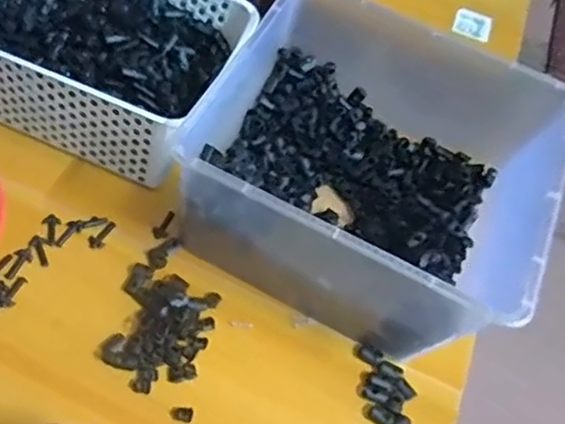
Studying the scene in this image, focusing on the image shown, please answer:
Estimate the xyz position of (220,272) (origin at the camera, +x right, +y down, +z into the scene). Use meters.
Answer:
(-0.062, 0.059, 0.610)

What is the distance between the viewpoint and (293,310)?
61.4 centimetres

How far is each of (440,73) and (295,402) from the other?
0.520 m

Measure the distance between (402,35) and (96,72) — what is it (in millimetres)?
317

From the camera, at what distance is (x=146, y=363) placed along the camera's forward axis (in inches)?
20.71

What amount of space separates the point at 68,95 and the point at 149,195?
12.9 cm

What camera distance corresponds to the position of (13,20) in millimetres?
610

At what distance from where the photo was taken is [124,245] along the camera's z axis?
597mm

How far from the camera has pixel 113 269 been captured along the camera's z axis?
1.898 feet

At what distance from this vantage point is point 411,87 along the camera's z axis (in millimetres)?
951

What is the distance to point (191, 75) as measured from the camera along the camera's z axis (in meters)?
0.660

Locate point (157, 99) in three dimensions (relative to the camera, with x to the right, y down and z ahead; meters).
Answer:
(-0.125, -0.109, 0.617)

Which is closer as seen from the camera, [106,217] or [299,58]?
[106,217]

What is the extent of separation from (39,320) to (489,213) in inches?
18.04

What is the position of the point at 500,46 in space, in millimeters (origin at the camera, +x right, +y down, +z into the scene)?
(287, -225, 1013)

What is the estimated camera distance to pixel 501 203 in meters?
0.689

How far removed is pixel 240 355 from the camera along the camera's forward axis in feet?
1.861

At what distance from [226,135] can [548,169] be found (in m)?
0.292

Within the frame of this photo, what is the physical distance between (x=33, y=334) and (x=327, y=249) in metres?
0.279

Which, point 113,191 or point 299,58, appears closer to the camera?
point 113,191
